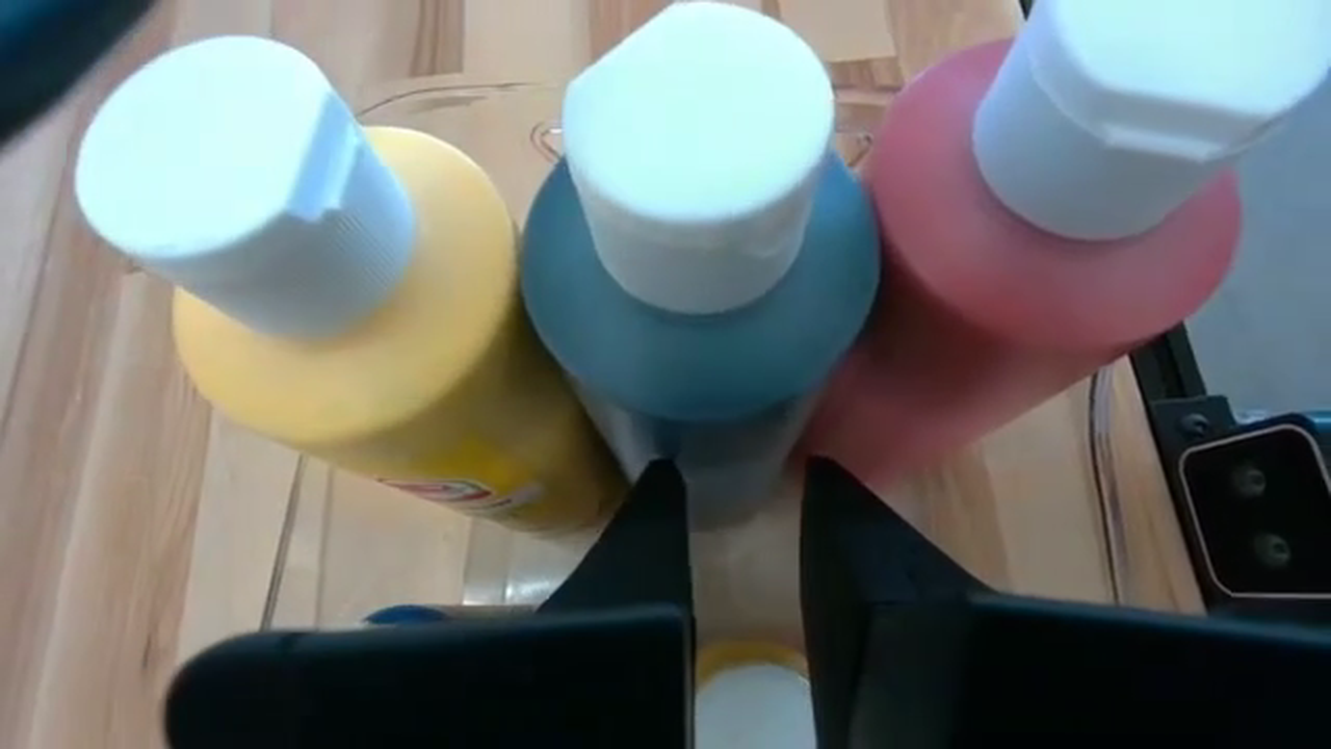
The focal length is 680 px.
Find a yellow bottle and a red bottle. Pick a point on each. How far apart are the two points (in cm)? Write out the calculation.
Yellow bottle: pixel (325, 229), depth ≈ 7.1 cm
Red bottle: pixel (1061, 144), depth ≈ 7.2 cm
Gap in the image plane ≈ 7.9 cm
Depth gap = 7.2 − 7.1 = 0.1 cm
Straight-line distance = √(gap in the image plane² + depth gap²) = √(7.9² + 0.1²) = 7.9 cm
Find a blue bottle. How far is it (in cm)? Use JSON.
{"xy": [699, 246], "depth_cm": 6.7}
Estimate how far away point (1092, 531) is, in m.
0.211
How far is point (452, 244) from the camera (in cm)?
9.1
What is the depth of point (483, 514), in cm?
16.5
